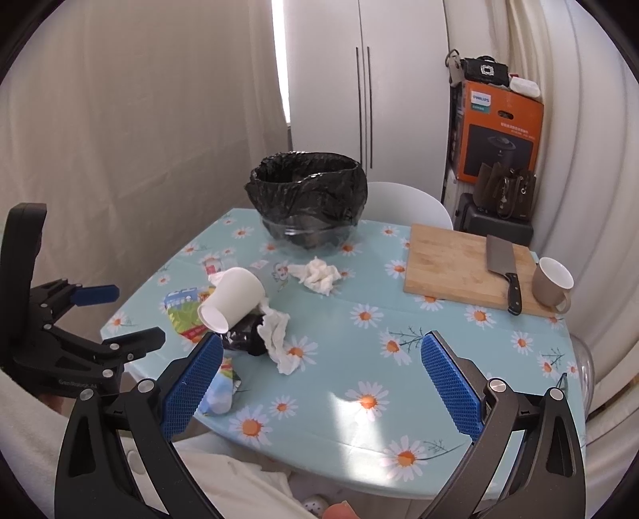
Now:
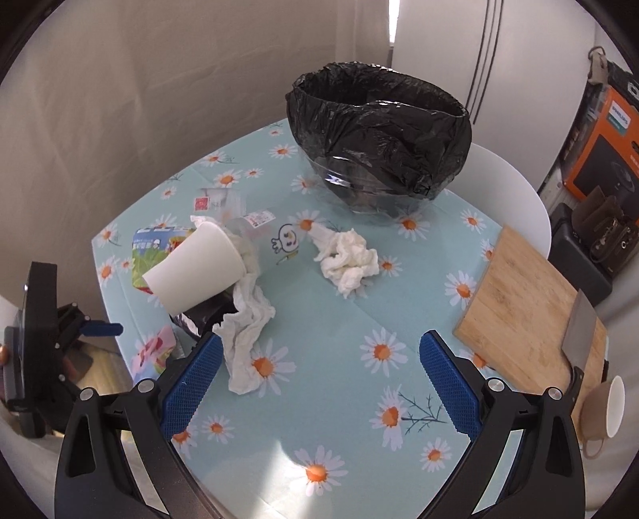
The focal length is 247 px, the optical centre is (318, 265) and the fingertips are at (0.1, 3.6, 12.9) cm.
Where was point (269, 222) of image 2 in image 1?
[266, 264]
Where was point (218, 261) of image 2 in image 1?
[248, 288]
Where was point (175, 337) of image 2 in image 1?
[230, 357]
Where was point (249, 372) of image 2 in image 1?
[288, 358]
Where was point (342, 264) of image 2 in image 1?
[317, 278]
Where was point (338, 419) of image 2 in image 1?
[360, 361]
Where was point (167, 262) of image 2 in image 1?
[214, 297]
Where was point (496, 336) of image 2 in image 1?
[433, 280]
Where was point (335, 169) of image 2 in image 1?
[292, 224]
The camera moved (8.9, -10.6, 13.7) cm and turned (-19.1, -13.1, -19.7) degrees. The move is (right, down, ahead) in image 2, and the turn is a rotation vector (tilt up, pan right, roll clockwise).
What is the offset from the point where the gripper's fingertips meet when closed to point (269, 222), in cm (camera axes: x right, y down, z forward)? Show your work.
In image 1: (266, 264)
Lens distortion: small
With the camera's turn undone = (266, 264) rotated by (19.1, 13.1, 19.7) degrees = (339, 172)
Disparity in x = 339 − 269 = 70 px
Pixels from centre = 339 − 318 = 21 px
Depth = (focal length × move right − pixels from centre × move ahead) ÷ disparity = (247 × 8.9 − 21 × 13.7) ÷ 70 = (2198.3 − 287.7) ÷ 70 = 1910.6 ÷ 70 = 27.3 cm
Right of the camera = (x − centre x) × depth ÷ focal length = (269 − 318) × 27.3 ÷ 247 = -5.4 cm
Down from the camera = (y − centre y) × depth ÷ focal length = (222 − 265) × 27.3 ÷ 247 = -4.8 cm
Offset = (right, down, depth) − fingertips = (-5.4, -4.8, 27.3) − (0.1, 3.6, 12.9) = (-5.5, -8.4, 14.4) cm
Between the fingers? no
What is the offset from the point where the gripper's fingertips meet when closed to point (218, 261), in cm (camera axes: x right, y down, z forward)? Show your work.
In image 1: (248, 288)
Lens distortion: small
With the camera's turn undone = (248, 288) rotated by (19.1, 13.1, 19.7) degrees = (315, 191)
Disparity in x = 315 − 218 = 97 px
Pixels from centre = 315 − 318 = -3 px
Depth = (focal length × move right − pixels from centre × move ahead) ÷ disparity = (247 × 8.9 − (-3) × 13.7) ÷ 97 = (2198.3 − (-41.1)) ÷ 97 = 2239.4 ÷ 97 = 23.1 cm
Right of the camera ≈ -10.0 cm
Down from the camera ≈ -0.4 cm
Offset = (right, down, depth) − fingertips = (-10.0, -0.4, 23.1) − (0.1, 3.6, 12.9) = (-10.1, -4.0, 10.2) cm
Between the fingers? no
